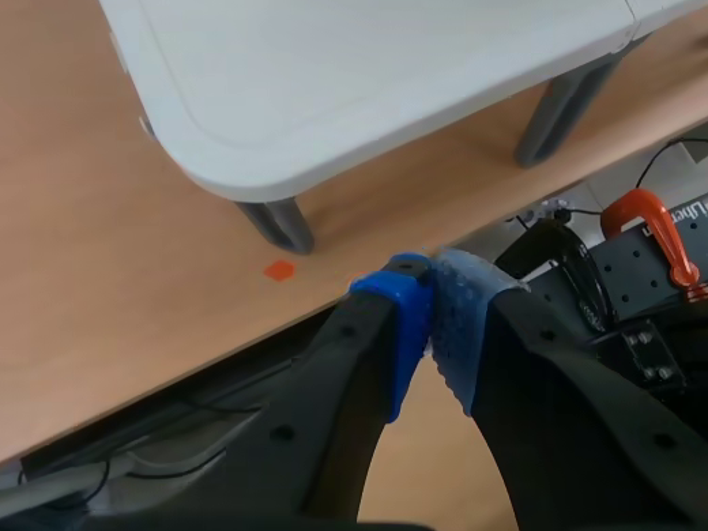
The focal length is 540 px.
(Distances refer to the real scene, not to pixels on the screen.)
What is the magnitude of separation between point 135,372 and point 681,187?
1.26 metres

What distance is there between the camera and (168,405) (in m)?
0.64

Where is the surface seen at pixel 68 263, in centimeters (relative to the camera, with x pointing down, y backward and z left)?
(-0.2, -51.1, 26.5)

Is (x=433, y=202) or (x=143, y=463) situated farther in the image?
(x=143, y=463)

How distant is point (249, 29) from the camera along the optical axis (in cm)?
29.9

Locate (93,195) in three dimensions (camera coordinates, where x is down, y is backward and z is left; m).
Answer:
(-0.067, -0.524, 0.249)

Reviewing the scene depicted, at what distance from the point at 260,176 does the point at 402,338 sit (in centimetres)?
19.4

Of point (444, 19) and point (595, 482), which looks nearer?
point (595, 482)

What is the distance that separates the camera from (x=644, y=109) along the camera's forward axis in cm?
51.3

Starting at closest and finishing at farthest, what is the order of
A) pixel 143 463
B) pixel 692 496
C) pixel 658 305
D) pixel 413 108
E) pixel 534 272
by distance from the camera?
pixel 692 496 < pixel 413 108 < pixel 658 305 < pixel 534 272 < pixel 143 463

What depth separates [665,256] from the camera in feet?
1.51

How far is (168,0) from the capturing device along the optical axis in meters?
0.30

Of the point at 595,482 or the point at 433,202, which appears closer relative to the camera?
the point at 595,482

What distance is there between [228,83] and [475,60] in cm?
13.6

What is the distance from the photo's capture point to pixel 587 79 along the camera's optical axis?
0.36 metres

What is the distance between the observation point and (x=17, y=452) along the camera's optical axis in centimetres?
47.8

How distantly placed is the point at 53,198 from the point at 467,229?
0.40 m

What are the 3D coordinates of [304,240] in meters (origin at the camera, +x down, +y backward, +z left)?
(-0.022, -0.462, 0.042)

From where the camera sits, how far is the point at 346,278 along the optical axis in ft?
1.63

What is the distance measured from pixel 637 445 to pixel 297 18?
0.964 feet

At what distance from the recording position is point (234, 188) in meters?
0.29

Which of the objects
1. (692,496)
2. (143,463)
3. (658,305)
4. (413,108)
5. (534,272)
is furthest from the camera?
(143,463)

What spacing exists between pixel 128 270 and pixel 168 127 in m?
0.26
